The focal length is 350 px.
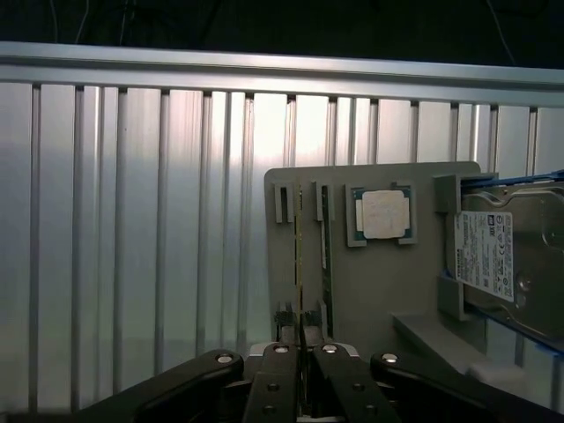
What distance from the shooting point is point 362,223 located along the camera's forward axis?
311 millimetres

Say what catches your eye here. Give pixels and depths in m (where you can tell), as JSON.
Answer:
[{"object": "hard drive", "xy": [506, 263], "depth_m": 0.235}, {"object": "ram", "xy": [300, 263]}, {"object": "holder", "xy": [371, 290], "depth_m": 0.325}]

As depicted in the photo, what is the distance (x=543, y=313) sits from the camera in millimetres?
207

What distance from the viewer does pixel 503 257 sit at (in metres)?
0.238

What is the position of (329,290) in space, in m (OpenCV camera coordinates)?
(0.042, 0.065, 0.305)

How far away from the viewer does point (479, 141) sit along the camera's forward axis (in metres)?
0.334

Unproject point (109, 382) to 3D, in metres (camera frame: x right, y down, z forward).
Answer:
(-0.165, 0.160, 0.331)

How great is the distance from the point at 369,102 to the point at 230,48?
3.080 feet

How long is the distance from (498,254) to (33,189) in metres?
0.402

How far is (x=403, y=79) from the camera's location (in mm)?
333

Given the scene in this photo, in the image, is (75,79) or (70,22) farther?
(70,22)

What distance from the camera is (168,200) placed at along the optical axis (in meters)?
0.328

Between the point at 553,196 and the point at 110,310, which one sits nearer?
the point at 553,196

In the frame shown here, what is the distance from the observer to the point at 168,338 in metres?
0.331

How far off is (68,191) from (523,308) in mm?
383

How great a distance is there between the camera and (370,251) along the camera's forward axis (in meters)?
0.324

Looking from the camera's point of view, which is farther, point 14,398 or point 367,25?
point 367,25

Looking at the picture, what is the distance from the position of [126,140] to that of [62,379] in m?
0.237
